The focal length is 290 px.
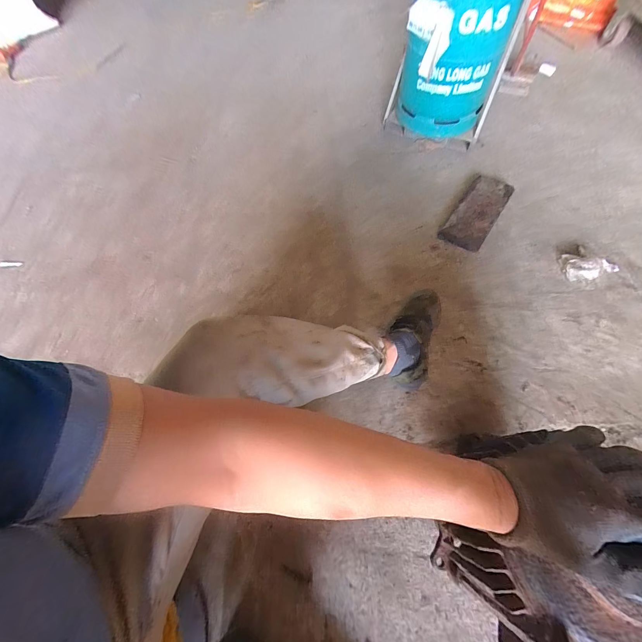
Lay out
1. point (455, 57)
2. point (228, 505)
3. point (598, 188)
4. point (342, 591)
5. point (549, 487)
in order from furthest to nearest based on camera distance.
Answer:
point (598, 188) > point (455, 57) > point (342, 591) > point (549, 487) > point (228, 505)

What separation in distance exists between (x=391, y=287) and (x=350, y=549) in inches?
23.51

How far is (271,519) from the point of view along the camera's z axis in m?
0.582

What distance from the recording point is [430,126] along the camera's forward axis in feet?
3.208

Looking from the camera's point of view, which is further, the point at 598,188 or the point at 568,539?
the point at 598,188

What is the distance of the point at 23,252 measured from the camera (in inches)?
38.36

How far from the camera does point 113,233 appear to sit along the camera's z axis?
3.301ft

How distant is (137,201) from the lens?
108.6cm

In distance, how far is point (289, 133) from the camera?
1237mm

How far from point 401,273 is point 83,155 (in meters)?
1.454

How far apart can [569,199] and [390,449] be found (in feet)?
3.529

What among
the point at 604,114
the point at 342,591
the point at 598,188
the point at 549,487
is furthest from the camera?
the point at 604,114

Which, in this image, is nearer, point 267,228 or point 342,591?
point 342,591

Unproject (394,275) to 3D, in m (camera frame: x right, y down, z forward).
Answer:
(0.209, -0.130, 0.819)

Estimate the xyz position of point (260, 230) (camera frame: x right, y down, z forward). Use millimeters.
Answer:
(-194, -290, 933)

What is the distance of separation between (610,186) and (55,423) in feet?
4.588

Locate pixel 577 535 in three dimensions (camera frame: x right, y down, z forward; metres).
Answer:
(0.205, 0.171, 0.231)

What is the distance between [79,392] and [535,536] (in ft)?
1.183

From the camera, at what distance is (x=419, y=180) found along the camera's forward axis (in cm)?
101.1

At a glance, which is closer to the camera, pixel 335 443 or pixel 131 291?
pixel 335 443

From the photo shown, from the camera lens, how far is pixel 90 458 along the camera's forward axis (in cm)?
16.7

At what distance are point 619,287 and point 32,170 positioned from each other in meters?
2.080

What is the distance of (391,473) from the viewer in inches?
9.68
